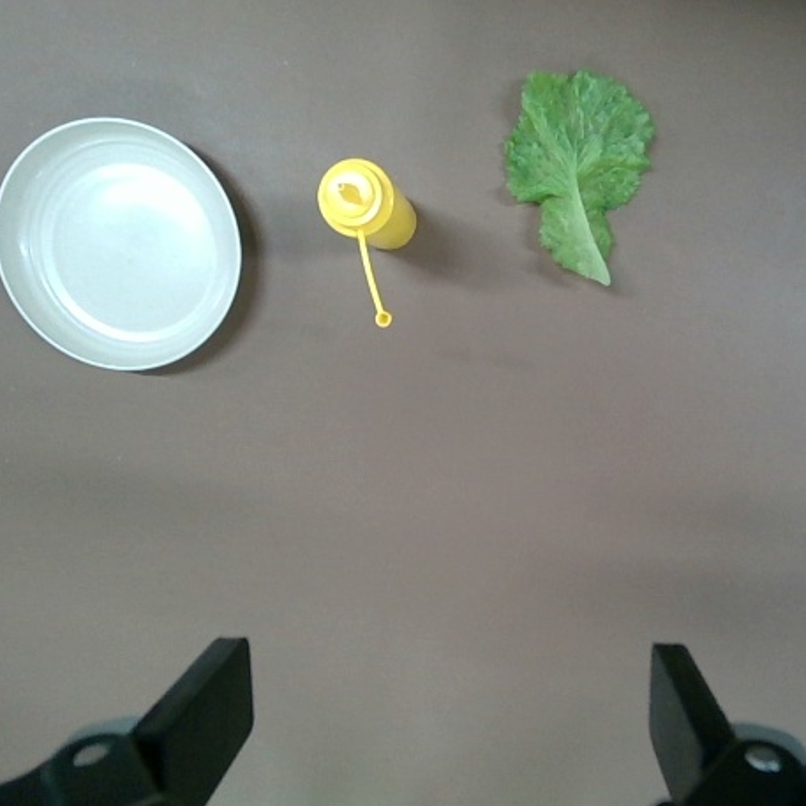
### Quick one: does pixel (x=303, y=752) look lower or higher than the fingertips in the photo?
Pixel (x=303, y=752) is lower in the photo.

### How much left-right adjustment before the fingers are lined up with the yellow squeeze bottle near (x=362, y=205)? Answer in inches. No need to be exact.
Close to 3 inches left.

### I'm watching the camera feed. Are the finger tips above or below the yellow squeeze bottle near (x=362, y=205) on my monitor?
The finger tips appear below the yellow squeeze bottle near (x=362, y=205) in the shot.

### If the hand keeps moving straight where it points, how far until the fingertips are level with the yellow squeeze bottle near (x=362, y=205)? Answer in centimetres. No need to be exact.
About 28 centimetres, forward only.

